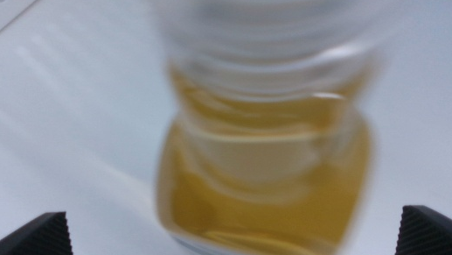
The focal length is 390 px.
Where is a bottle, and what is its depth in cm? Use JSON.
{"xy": [273, 36], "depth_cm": 30.3}
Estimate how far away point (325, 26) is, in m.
0.303
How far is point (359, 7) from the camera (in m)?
0.310
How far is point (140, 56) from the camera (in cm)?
29.2
